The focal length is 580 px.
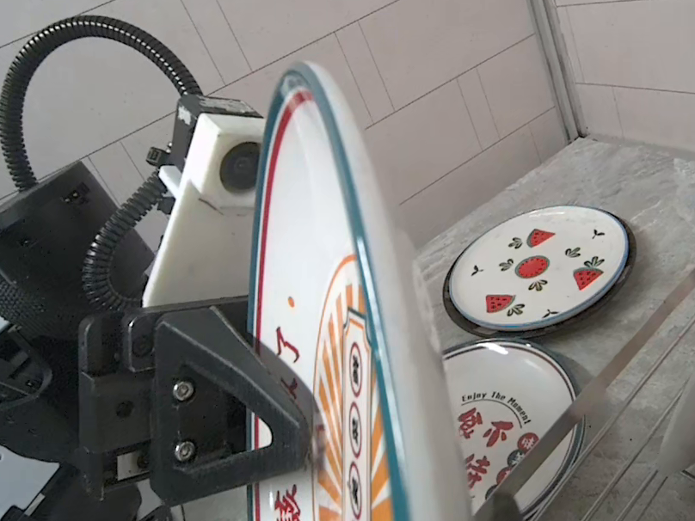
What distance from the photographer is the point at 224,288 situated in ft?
0.87

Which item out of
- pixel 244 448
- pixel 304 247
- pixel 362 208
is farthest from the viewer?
pixel 244 448

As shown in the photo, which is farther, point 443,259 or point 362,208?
point 443,259

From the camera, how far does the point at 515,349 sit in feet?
1.76

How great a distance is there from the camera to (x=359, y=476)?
6.24 inches

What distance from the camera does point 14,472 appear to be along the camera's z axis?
0.46 metres

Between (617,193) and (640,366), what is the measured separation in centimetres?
29.7

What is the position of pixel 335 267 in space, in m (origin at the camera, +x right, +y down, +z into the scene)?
(-0.002, 0.002, 0.168)

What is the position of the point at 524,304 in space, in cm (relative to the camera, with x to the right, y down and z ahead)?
(19.0, 4.5, 59.9)

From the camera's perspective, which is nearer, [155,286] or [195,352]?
[195,352]

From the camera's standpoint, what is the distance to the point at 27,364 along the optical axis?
34.5 centimetres

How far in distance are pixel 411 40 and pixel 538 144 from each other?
0.28 meters

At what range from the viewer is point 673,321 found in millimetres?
507

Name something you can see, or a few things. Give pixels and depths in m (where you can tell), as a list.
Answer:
- sunburst plate (362, 403)
- watermelon plate (538, 270): 0.633 m
- dish rack (637, 352)
- red-lettered plate (504, 429): 0.496 m

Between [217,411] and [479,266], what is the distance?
0.49 meters

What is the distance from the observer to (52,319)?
32.6 centimetres

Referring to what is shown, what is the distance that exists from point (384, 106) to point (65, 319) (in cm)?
59.0

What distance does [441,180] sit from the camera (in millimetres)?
892
